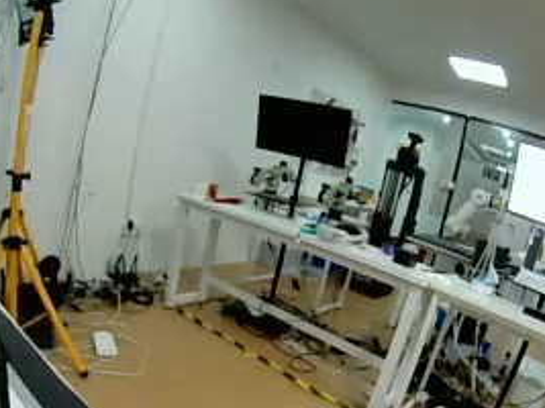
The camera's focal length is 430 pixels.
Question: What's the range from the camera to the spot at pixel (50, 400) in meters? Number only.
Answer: 0.41

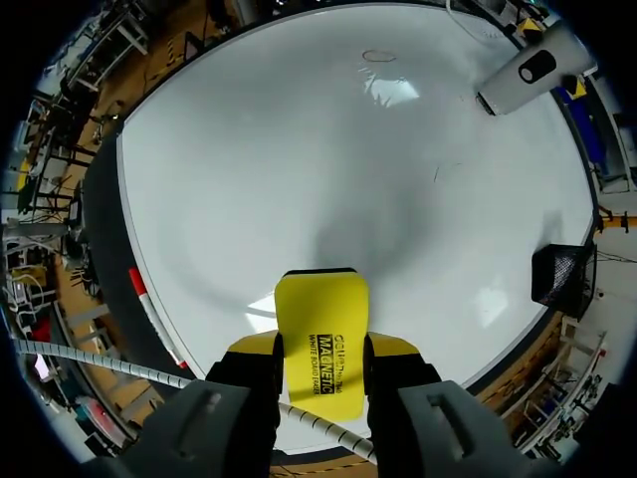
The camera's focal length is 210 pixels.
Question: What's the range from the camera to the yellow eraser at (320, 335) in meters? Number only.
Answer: 0.10

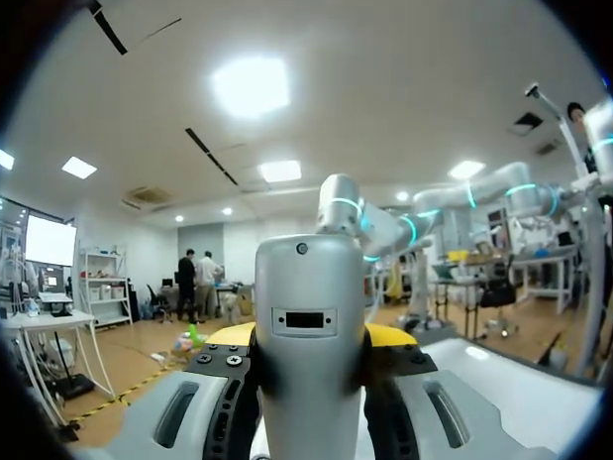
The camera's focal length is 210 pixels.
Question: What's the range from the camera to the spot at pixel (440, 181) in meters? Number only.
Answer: 3.89

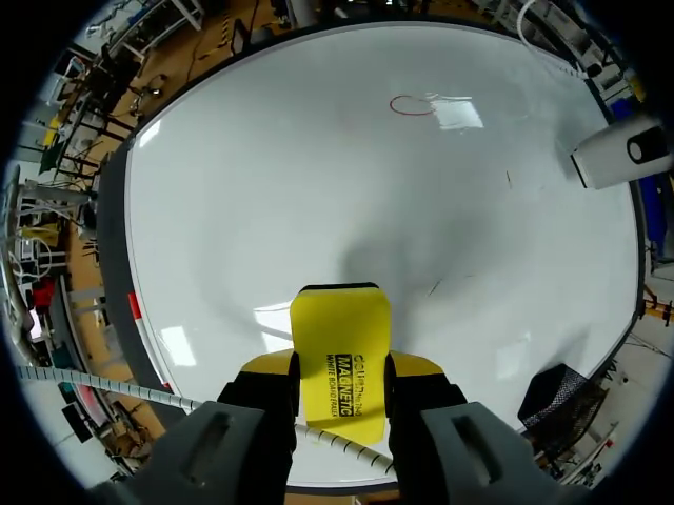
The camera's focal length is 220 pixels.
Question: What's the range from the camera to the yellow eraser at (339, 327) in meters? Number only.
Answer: 0.10

